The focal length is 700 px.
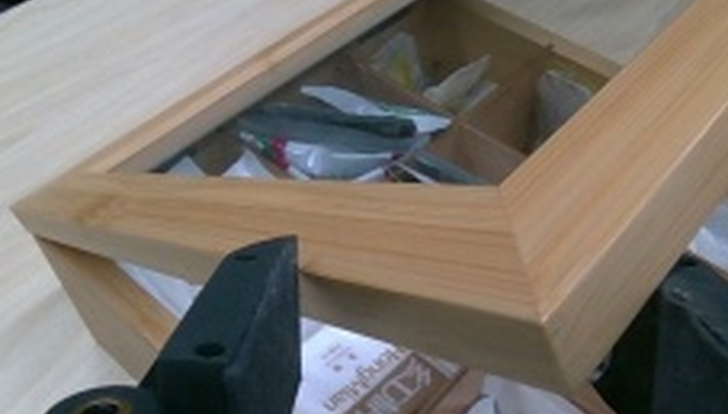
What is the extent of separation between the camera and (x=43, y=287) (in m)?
0.329

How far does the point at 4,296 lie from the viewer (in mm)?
325

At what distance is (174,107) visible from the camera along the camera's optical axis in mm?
288

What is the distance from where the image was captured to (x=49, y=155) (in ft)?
1.273

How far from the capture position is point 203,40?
0.457 metres

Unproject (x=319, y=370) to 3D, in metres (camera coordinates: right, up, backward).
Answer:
(-0.015, -0.056, -0.236)

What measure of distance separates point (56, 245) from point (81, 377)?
75mm

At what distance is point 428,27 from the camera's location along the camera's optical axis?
0.345 m

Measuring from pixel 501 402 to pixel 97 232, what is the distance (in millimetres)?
138

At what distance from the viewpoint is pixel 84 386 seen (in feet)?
0.965

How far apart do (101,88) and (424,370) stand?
28.6 centimetres

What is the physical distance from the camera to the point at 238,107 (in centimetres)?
29.0

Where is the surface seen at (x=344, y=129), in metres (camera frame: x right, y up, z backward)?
(-0.007, 0.030, -0.282)

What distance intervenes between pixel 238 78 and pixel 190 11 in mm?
206

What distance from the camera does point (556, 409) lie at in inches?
8.57

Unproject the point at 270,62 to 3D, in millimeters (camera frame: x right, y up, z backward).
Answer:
(-39, 61, -306)
